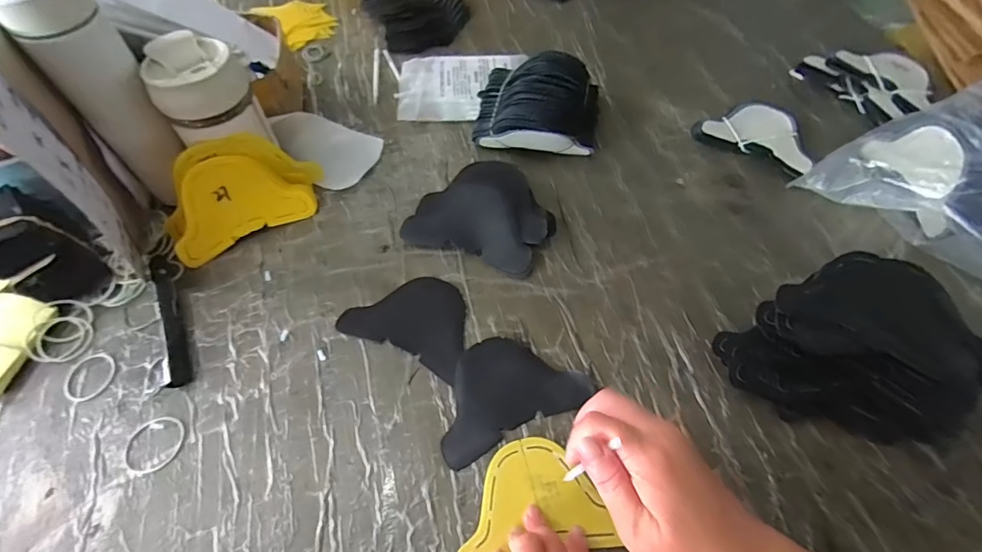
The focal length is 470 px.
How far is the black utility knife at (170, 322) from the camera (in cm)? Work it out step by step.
Opposite edges: (164, 256), (180, 387)
True span parallel to the image plane ≈ 12.5 cm
Span in pixels = √((180 − 164)² + (387 − 256)²) = 132 px
Depth = focal length × true span / span in pixels = 470 × 12.5 / 132 = 44.5 cm
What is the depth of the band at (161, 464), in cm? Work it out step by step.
Opposite edges: (124, 465), (184, 423)
True span parallel to the image plane ≈ 6.2 cm
Span in pixels = √((184 − 124)² + (465 − 423)²) = 73 px
Depth = focal length × true span / span in pixels = 470 × 6.2 / 73 = 39.9 cm
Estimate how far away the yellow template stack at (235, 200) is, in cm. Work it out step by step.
Opposite edges: (168, 234), (319, 165)
True span parallel to the image plane ≈ 17.3 cm
Span in pixels = √((319 − 168)² + (234 − 165)²) = 166 px
Depth = focal length × true span / span in pixels = 470 × 17.3 / 166 = 49.0 cm
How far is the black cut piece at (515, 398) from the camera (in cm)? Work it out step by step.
Opposite edges: (443, 458), (593, 381)
True span parallel to the image plane ≈ 15.3 cm
Span in pixels = √((593 − 443)² + (458 − 381)²) = 169 px
Depth = focal length × true span / span in pixels = 470 × 15.3 / 169 = 42.6 cm
